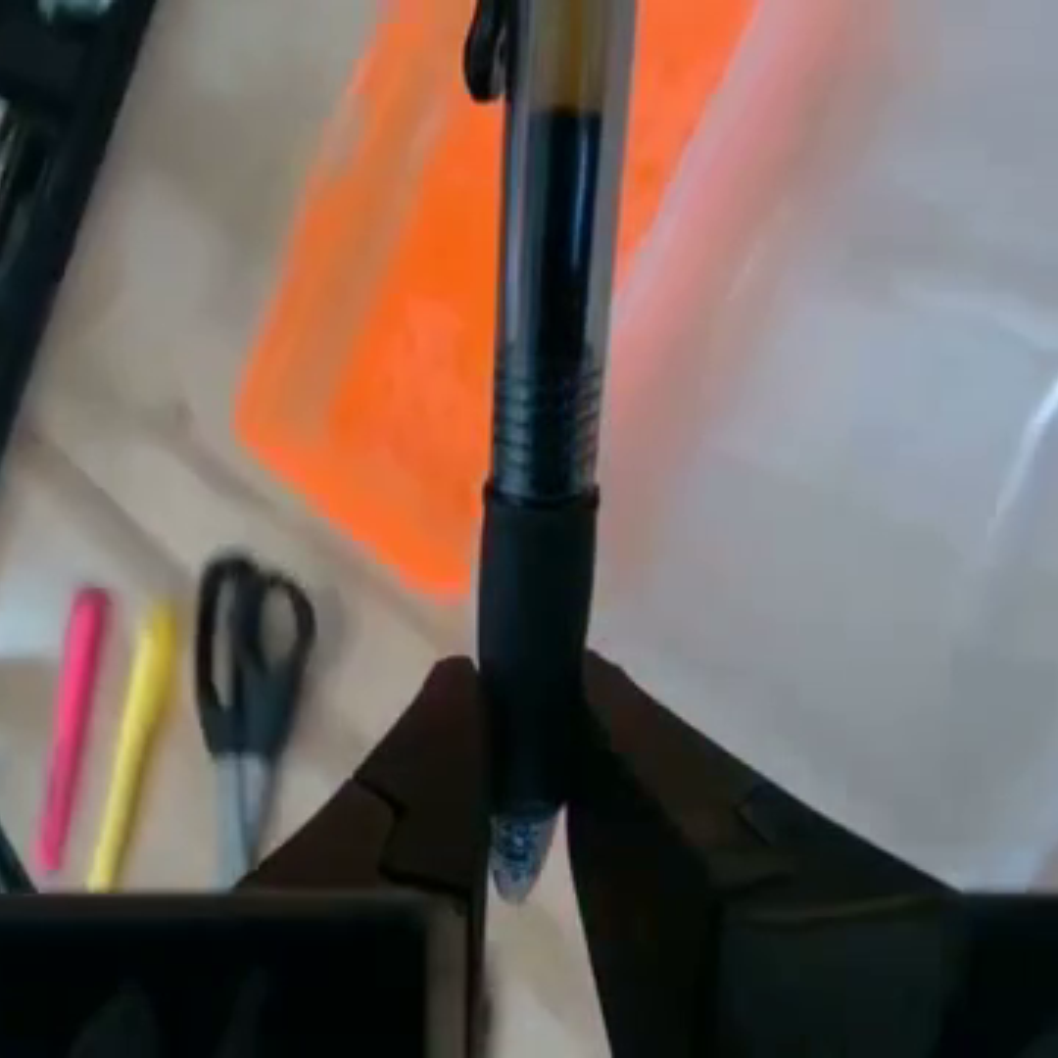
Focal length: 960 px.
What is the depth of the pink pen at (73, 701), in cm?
44.3
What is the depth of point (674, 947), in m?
0.066
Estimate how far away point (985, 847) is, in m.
0.193
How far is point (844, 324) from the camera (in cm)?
22.5
